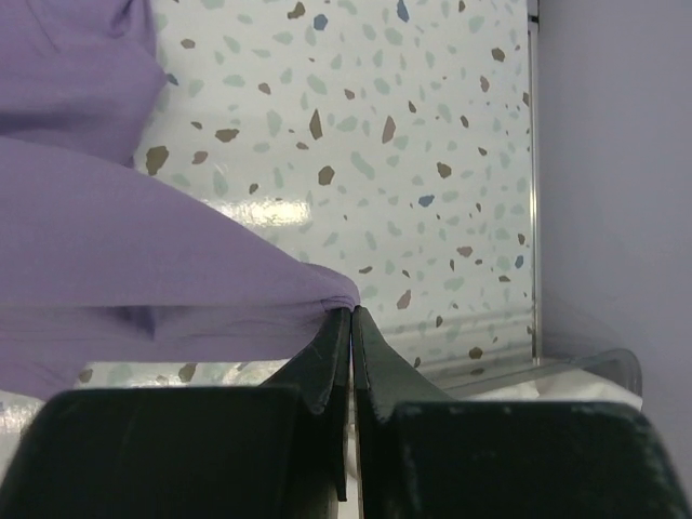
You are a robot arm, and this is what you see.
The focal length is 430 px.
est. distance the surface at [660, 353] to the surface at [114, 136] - 53.8 cm.
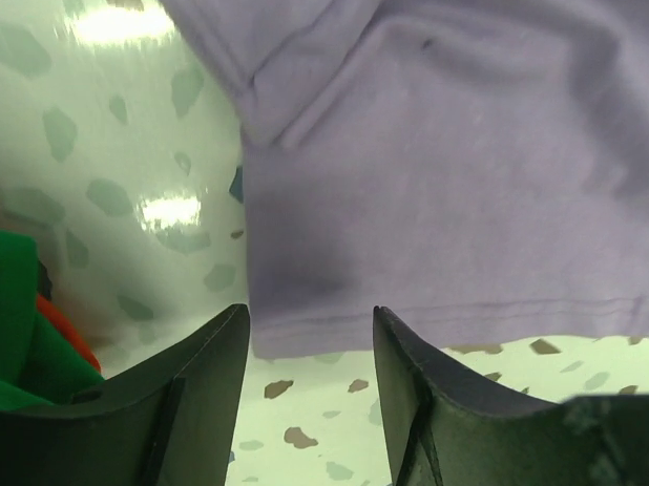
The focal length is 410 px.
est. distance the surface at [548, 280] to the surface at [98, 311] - 19.2 cm.
